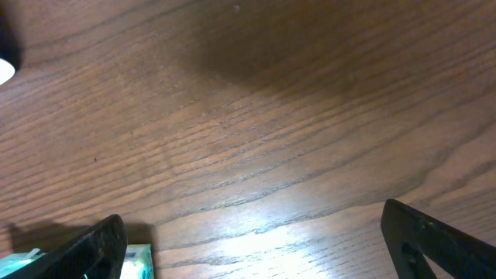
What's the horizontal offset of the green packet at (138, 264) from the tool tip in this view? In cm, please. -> left: 7.7 cm
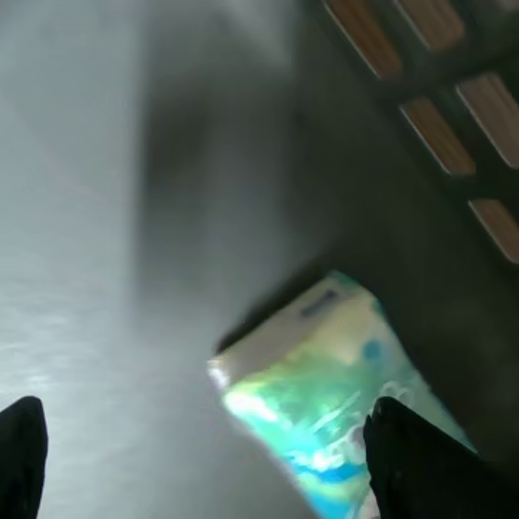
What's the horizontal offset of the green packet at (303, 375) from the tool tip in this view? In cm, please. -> right: 3.1 cm
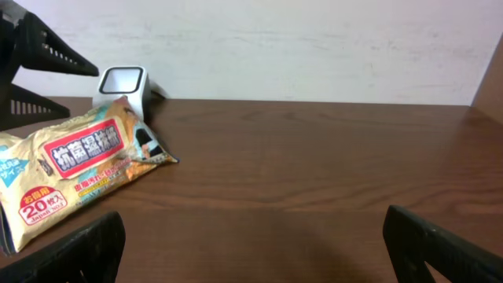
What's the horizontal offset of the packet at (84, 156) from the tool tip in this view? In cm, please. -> left: 20.4 cm
